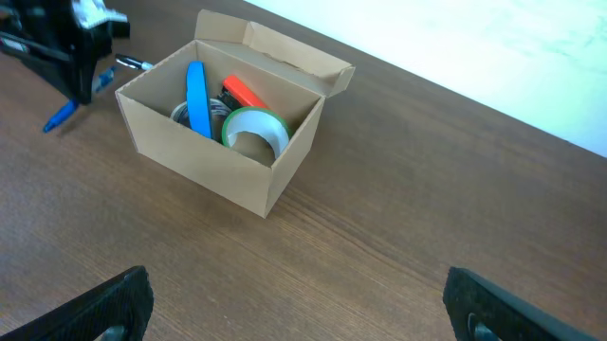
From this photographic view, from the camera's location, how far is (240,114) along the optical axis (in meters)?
0.377

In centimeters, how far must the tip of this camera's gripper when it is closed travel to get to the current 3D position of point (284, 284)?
25.7

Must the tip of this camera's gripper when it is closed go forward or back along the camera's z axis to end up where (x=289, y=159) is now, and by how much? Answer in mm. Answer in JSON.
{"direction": "forward", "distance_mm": 255}

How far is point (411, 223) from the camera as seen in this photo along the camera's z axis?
1.345ft

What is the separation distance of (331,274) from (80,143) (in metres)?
0.360

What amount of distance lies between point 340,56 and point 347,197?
0.336 metres

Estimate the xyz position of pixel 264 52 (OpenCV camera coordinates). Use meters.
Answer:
(-0.061, -0.194, 0.509)

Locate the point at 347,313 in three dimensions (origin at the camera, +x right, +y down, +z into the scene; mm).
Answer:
(50, 154, 328)

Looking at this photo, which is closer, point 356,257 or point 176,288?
point 176,288

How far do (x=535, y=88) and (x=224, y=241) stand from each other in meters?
0.592

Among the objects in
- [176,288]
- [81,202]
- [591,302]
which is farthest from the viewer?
[591,302]

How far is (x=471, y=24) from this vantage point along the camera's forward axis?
528mm

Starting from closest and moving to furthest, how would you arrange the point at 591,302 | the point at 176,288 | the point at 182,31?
the point at 176,288, the point at 591,302, the point at 182,31

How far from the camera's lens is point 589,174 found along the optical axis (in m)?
0.533

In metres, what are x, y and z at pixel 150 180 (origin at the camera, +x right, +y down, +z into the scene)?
(-0.187, 0.014, 0.382)

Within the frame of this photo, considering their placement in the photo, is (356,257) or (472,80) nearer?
(356,257)

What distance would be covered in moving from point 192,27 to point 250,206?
41.7 centimetres

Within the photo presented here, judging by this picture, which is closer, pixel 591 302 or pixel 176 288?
pixel 176 288

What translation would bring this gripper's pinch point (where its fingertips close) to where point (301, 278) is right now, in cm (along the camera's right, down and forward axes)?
(0.1, 8.6, 24.7)

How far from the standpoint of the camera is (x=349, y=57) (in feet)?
2.053

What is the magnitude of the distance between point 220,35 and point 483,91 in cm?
49.6

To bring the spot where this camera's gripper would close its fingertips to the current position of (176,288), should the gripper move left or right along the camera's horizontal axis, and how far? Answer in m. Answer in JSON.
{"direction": "left", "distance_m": 0.127}

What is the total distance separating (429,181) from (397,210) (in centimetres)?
8.2

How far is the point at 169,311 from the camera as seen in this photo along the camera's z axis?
301 mm

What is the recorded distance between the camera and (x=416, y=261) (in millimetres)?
377

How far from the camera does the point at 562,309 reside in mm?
372

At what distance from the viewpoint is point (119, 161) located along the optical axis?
1.284 feet
